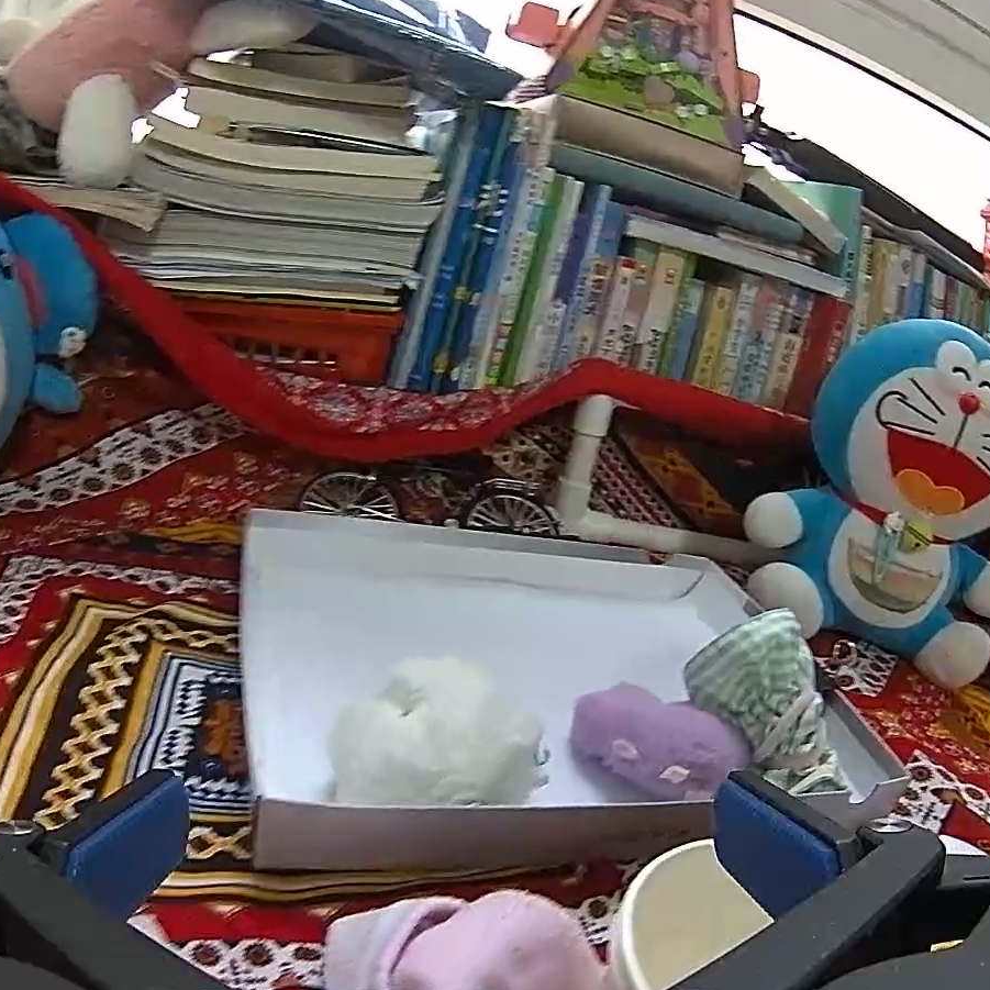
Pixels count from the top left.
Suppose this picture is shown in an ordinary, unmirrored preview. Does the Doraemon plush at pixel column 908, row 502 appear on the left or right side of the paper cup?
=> right
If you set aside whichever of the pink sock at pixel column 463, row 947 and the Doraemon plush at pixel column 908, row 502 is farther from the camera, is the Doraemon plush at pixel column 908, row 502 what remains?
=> no
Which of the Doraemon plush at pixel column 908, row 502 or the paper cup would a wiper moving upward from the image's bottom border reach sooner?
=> the paper cup
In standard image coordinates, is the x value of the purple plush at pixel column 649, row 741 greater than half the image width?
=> yes
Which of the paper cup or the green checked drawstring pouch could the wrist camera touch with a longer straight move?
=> the green checked drawstring pouch
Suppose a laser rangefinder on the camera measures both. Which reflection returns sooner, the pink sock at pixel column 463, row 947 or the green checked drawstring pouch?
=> the pink sock
